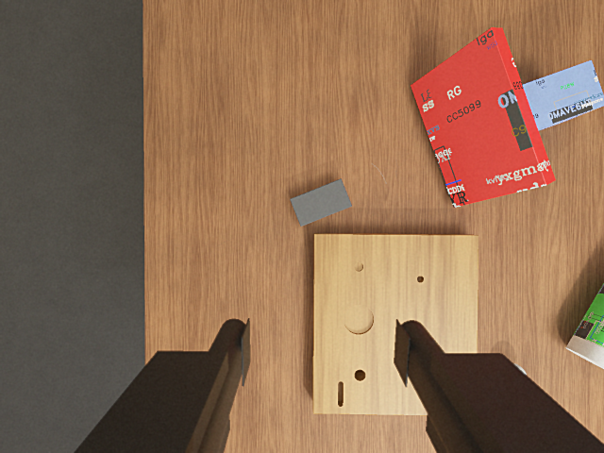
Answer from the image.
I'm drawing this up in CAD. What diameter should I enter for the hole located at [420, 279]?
0.7 cm

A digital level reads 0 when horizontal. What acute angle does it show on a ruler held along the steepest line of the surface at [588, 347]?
70 deg

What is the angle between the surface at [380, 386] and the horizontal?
0 deg

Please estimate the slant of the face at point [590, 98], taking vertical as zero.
90 deg

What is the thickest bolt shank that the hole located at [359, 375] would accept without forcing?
1.2 cm

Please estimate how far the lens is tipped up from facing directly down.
1 deg

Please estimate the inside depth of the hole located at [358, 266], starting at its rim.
0.3 cm

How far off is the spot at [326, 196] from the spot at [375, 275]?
9.3 cm

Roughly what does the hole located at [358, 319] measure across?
3.0 cm

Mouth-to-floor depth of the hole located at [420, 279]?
0.6 cm

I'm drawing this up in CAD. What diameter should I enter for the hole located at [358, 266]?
0.9 cm

